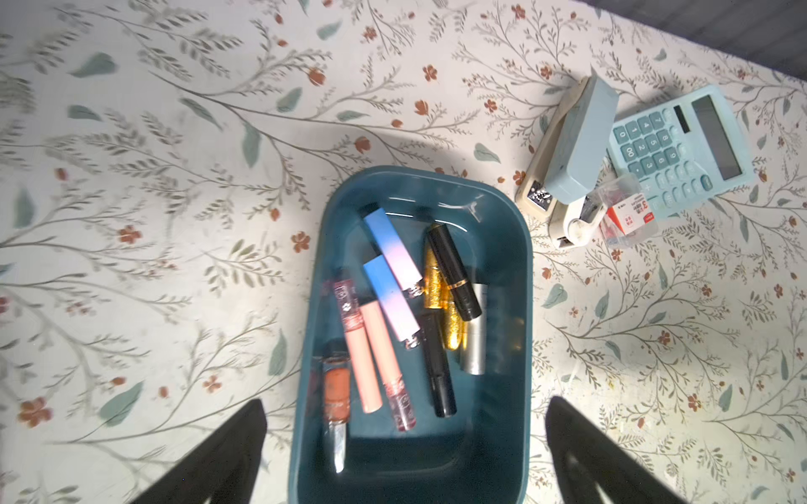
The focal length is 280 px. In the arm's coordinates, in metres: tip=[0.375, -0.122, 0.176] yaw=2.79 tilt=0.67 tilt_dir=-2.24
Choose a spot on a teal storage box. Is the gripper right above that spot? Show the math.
Teal storage box: pixel (460, 459)
Spot straight below the gripper: (361, 346)
Gap right in the image ≈ 0.094 m
Gap up in the image ≈ -0.099 m
Image right, in the arm's axes = (cos(yaw), sin(yaw)) = (cos(2.79), sin(2.79)) = (-0.939, 0.344)
Image up, in the arm's axes = (-sin(yaw), cos(yaw)) = (-0.344, -0.939)
Move = gap right · image right + gap up · image up = 0.094 · (-0.939, 0.344) + (-0.099) · (-0.344, -0.939) = (-0.054, 0.125) m
Target = tip + move = (0.375, -0.122) + (-0.054, 0.125) = (0.321, 0.003) m
Length of the move = √((-0.054)² + 0.125²) = 0.136 m
Lined up (within 0.02 m)? 0.136 ≥ 0.02, so no
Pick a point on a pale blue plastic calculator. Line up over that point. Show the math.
Pale blue plastic calculator: pixel (679, 144)
Spot straight below the gripper: (361, 346)
Gap right in the image ≈ 0.371 m
Gap up in the image ≈ 0.208 m
Image right, in the arm's axes = (cos(yaw), sin(yaw)) = (cos(2.79), sin(2.79)) = (-0.939, 0.344)
Image up, in the arm's axes = (-sin(yaw), cos(yaw)) = (-0.344, -0.939)
Move = gap right · image right + gap up · image up = 0.371 · (-0.939, 0.344) + 0.208 · (-0.344, -0.939) = (-0.420, -0.068) m
Target = tip + move = (0.375, -0.122) + (-0.420, -0.068) = (-0.045, -0.190) m
Length of the move = √((-0.420)² + (-0.068)²) = 0.425 m
Lined up to begin with (within 0.02 m)? 0.425 ≥ 0.02, so no
